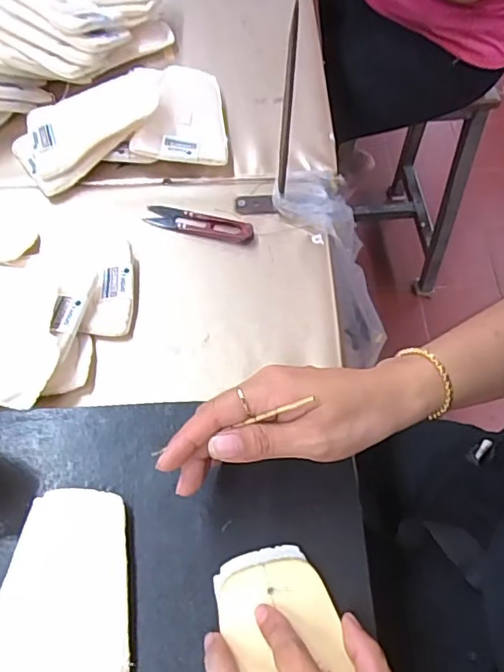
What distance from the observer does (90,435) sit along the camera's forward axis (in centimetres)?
38.5

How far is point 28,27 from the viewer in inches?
21.22

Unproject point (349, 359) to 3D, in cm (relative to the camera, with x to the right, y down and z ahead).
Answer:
(12.3, 3.0, 70.4)

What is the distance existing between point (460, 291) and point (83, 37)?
3.567 feet

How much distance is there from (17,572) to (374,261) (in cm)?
116.6

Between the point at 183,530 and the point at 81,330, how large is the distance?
0.183 metres

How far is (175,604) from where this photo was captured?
332mm

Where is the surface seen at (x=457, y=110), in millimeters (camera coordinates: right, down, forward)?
(335, -368, 938)

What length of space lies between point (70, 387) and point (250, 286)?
173 mm

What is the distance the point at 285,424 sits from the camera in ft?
0.999

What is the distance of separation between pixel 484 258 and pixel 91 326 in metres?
1.259

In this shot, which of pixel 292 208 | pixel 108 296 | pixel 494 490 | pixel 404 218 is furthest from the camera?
pixel 404 218

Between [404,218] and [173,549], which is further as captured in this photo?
[404,218]

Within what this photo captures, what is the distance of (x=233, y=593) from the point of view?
1.078ft

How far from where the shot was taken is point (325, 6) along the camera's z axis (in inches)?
37.28

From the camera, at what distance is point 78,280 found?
453 mm

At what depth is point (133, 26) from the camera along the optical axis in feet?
1.993

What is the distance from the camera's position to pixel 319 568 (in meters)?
0.344

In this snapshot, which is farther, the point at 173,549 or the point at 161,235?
the point at 161,235

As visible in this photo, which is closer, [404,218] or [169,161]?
[169,161]

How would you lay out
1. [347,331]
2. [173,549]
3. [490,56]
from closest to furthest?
[173,549] < [347,331] < [490,56]

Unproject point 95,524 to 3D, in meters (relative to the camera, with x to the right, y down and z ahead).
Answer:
(-0.099, 0.118, 0.344)

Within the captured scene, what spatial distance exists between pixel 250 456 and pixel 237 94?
42.4cm
